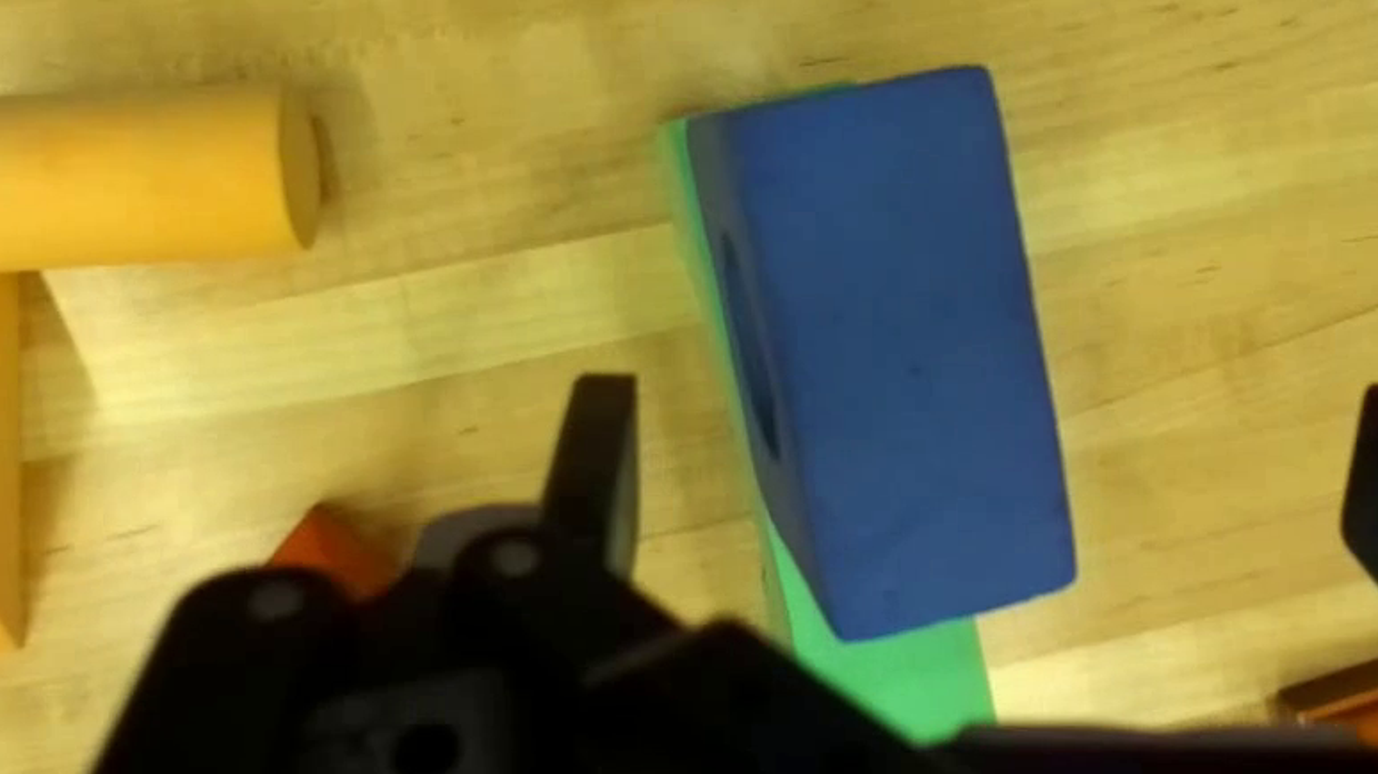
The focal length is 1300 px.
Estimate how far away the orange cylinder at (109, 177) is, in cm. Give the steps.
True size ~ 3.6 cm
Opposite edges: (106, 93), (114, 263)
Apparent size = sqrt((114 - 106)**2 + (263 - 93)**2) = 170 px
Depth = focal length * true size / apparent size = 1300 * 3.6 / 170 = 27.5 cm
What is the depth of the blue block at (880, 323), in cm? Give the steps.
True size ~ 7.4 cm
Opposite edges: (834, 89), (940, 619)
Apparent size = sqrt((940 - 834)**2 + (619 - 89)**2) = 540 px
Depth = focal length * true size / apparent size = 1300 * 7.4 / 540 = 17.8 cm
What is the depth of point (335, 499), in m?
0.317
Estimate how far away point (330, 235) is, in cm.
31.1
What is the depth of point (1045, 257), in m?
0.334
